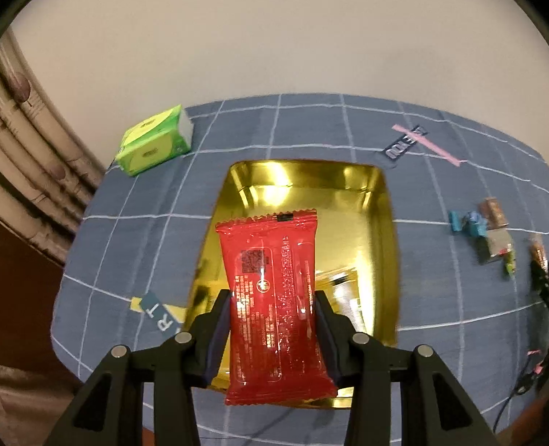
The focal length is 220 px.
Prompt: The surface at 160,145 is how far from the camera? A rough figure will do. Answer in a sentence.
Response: The range from the camera to the surface at 160,145 is 323 mm.

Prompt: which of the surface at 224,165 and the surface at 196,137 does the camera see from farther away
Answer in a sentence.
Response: Between the surface at 224,165 and the surface at 196,137, the more distant from the lens is the surface at 196,137.

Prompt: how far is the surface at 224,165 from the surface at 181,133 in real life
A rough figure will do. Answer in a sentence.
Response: A straight line from the surface at 181,133 to the surface at 224,165 would be 99 mm long.

